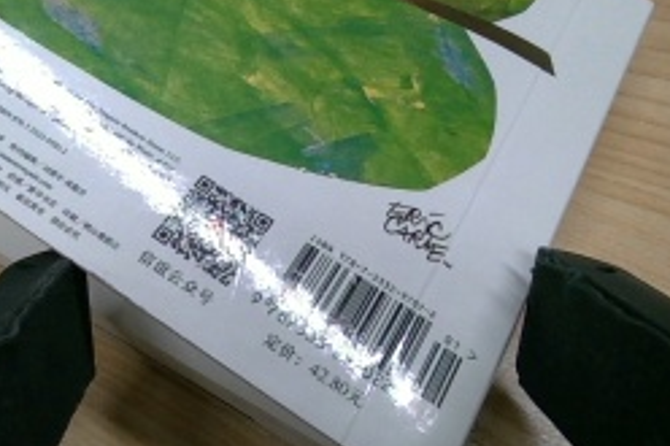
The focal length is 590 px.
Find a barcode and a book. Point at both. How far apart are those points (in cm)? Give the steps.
Barcode: at (382, 323), depth: about 9.7 cm
Book: at (279, 120), depth: about 11.1 cm
Difference in the image plane: about 4.0 cm
Depth difference = 11.1 - 9.7 = 1.4 cm
Total distance = sqrt(difference in the image plane^2 + depth difference^2) = sqrt(4.0^2 + 1.4^2) = 4.2 cm
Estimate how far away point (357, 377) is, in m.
0.093
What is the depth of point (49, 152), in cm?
10.4
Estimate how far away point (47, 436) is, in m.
0.076
